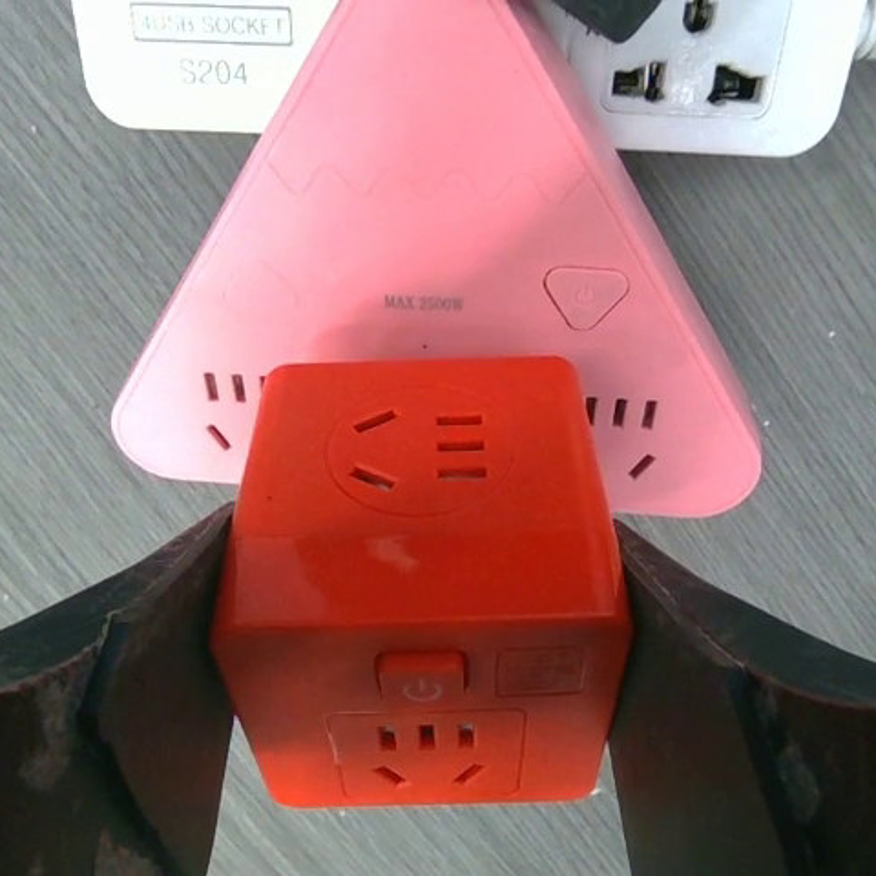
Operator: position of the orange-red plug adapter wrt camera, x right, y down, z forward, units mm?
Robot: (-2, 26, 106)
Operator: Give three numbers, x, y, z, in mm: the position of the pink triangular power strip relative to the camera, with axes x right, y down, z forward.
Robot: (-1, -40, 148)
